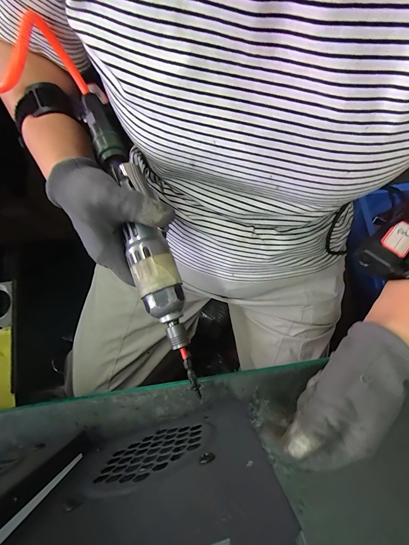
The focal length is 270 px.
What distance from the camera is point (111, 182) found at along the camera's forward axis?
0.228m

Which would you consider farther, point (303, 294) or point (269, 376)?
point (303, 294)

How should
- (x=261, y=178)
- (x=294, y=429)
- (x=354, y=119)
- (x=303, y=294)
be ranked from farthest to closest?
(x=303, y=294), (x=261, y=178), (x=294, y=429), (x=354, y=119)

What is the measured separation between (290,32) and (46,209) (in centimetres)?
99.5

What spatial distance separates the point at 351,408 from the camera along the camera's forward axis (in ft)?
0.623

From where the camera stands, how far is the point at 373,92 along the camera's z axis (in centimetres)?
16.4

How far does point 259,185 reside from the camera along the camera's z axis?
0.789 ft

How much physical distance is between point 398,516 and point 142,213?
1.210 feet

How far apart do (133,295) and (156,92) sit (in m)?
0.307

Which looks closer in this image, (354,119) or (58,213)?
(354,119)

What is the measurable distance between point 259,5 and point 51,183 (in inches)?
8.27

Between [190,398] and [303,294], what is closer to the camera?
[190,398]

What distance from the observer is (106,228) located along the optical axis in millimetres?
236

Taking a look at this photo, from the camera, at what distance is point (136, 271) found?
0.242 metres

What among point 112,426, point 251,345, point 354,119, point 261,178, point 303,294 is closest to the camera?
point 354,119

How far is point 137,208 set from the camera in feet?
0.723

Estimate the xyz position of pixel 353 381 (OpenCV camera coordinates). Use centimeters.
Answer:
(10.7, 7.8, 19.5)

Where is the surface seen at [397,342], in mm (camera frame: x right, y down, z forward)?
(143, 51, 200)

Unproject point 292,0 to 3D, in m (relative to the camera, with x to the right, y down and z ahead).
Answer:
(0.048, -0.149, 0.148)

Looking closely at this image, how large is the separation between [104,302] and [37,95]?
286mm

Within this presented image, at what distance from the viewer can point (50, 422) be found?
277 millimetres

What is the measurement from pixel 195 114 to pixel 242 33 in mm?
55

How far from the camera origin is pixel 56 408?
0.281 metres
